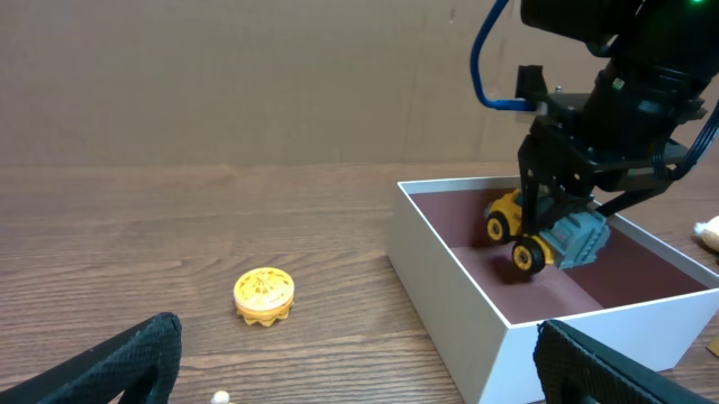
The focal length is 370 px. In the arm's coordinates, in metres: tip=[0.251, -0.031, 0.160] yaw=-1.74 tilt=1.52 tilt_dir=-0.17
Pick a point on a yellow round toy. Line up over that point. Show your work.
Yellow round toy: pixel (265, 285)
Where the gripper would land: below the picture
Gap right in the picture: about -0.070 m
Gap up in the picture: about 0.177 m
Picture right, in the arm's axes = (cos(yaw), sin(yaw)) = (cos(-1.74), sin(-1.74)) = (-0.168, -0.986)
Picture up, in the arm's axes = (-sin(yaw), cos(yaw)) = (0.986, -0.168)
Move = gap right * picture right + gap up * picture up = -0.070 * (-0.168, -0.986) + 0.177 * (0.986, -0.168) = (0.186, 0.039) m
Goal = tip + move = (0.251, -0.031) + (0.186, 0.039) = (0.437, 0.008) m
Length of the move = sqrt(0.186^2 + 0.039^2) = 0.190 m
Lined up already (within 0.02 m)? 0.190 >= 0.02, so no
